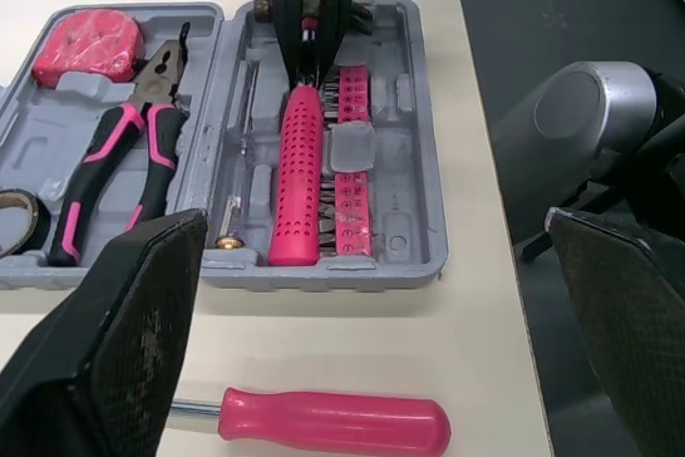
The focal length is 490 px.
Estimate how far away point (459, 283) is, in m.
0.225
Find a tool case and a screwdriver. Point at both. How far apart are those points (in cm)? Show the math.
Tool case: at (31, 131), depth ≈ 28.4 cm
Screwdriver: at (341, 423), depth ≈ 17.9 cm
Difference in the image plane ≈ 21.7 cm
Depth difference = 28.4 - 17.9 = 10.5 cm
Straight-line distance = sqrt(difference in the image plane^2 + depth difference^2) = sqrt(21.7^2 + 10.5^2) = 24.1 cm
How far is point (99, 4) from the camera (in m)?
0.335
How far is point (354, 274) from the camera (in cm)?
21.2
